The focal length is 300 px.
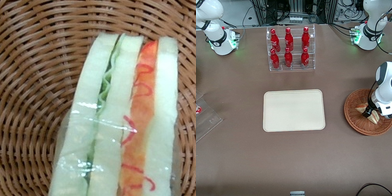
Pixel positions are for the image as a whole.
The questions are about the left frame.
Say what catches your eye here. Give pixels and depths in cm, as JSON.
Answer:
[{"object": "sandwich", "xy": [114, 191], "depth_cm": 12.0}]

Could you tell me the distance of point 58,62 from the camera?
201mm

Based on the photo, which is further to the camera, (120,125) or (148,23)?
(148,23)

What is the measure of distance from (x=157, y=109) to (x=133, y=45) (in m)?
0.04

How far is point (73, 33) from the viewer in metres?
0.20

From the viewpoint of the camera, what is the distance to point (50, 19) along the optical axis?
198 mm

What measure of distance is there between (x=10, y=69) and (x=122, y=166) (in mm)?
112

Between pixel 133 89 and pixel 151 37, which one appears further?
pixel 151 37

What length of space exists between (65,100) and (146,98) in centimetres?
7.3

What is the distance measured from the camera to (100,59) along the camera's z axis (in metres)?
0.16

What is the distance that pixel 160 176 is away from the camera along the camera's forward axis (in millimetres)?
126

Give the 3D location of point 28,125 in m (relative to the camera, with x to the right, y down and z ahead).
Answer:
(-0.047, 0.019, 0.210)

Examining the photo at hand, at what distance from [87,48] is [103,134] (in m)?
0.08

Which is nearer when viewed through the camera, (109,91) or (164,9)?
(109,91)

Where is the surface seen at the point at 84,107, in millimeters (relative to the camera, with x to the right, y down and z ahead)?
(-6, 5, 144)

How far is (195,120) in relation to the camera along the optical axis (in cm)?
19.6

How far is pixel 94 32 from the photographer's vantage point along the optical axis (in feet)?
0.65

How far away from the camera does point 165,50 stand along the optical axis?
165 mm
